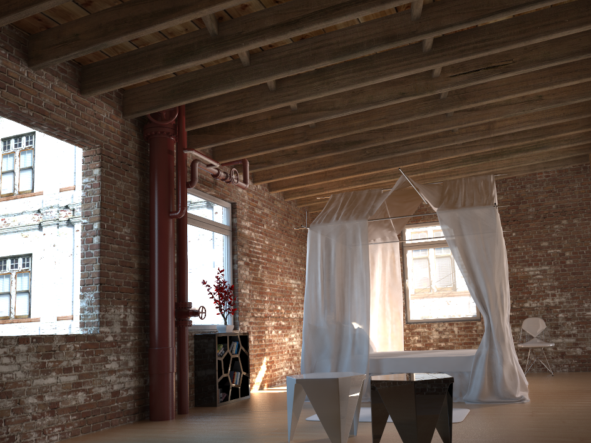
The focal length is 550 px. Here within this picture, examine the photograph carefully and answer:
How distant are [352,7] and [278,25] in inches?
24.6

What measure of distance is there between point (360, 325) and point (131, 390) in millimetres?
2573

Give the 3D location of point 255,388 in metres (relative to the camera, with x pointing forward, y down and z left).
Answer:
(7.83, 2.41, 0.57)

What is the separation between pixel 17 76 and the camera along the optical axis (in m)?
4.68

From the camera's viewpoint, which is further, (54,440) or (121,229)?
(121,229)

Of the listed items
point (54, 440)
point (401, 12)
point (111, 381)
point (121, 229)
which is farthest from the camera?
point (121, 229)

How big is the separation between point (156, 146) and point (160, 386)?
8.17ft

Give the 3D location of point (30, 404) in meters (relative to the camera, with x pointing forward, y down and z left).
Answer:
(4.36, 1.45, 2.08)

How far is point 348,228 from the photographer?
660 cm

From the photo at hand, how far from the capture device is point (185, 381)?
588cm

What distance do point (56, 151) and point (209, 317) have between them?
15.4 meters

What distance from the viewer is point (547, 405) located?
17.1 feet

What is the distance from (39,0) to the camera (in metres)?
4.00

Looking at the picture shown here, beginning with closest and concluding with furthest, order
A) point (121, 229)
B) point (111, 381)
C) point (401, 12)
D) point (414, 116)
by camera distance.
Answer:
point (401, 12) < point (111, 381) < point (121, 229) < point (414, 116)

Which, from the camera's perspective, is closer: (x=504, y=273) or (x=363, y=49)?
(x=363, y=49)

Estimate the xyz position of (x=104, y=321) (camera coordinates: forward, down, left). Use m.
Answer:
(5.22, 0.94, 1.79)

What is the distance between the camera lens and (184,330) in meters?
5.99

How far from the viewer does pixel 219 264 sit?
7498 mm

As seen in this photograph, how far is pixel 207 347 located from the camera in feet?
21.2

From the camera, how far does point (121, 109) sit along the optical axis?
585 centimetres

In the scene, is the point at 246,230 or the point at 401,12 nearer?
the point at 401,12

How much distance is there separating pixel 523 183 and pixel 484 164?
2.94 ft

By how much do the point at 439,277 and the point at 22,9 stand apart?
755cm
